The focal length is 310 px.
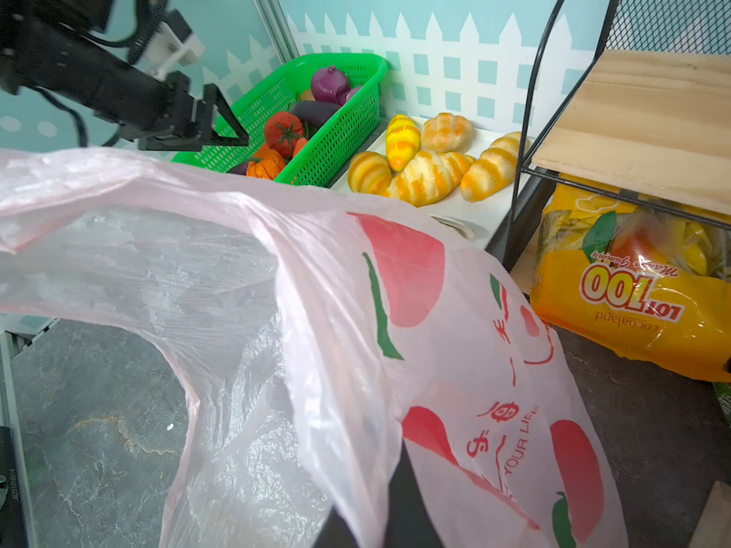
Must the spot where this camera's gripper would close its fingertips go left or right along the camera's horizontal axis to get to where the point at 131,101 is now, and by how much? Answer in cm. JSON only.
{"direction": "left", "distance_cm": 24.2}

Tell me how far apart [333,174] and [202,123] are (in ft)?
0.699

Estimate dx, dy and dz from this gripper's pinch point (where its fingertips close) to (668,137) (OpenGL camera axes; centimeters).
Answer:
(19.6, 13.1, -9.4)

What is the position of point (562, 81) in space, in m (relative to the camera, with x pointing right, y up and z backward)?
(0.254, 0.233, -0.375)

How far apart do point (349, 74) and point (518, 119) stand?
0.326 meters

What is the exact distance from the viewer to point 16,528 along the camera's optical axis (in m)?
0.365

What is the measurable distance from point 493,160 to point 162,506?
0.533m

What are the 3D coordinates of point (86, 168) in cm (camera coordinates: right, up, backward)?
(-8.0, 2.8, -9.1)

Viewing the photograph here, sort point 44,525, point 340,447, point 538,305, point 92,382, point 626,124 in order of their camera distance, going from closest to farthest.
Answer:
point 340,447 → point 626,124 → point 538,305 → point 44,525 → point 92,382

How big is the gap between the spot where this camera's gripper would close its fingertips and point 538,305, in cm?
21.5

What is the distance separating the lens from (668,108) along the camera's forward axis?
20.2 centimetres

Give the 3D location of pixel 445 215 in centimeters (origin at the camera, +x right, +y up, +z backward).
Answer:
(11.1, 7.6, -41.8)

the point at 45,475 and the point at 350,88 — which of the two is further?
the point at 350,88

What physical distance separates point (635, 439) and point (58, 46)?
57.5 centimetres

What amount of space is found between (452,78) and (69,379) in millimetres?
710

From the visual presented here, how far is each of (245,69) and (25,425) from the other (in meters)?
0.670

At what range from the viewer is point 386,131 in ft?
1.751

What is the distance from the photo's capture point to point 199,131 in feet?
1.144

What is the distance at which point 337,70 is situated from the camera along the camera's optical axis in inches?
22.11

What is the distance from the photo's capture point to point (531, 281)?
1.069 ft

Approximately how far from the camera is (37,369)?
0.496m

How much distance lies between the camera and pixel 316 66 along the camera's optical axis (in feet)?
2.009

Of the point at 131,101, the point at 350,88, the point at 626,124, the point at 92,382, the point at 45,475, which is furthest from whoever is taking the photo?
the point at 350,88

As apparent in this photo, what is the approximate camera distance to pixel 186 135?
1.151 ft

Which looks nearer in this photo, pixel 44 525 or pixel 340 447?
pixel 340 447

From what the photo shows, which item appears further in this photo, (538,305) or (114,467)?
(114,467)

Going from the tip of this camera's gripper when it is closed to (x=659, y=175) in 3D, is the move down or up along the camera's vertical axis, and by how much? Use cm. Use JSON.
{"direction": "up", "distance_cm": 10.4}
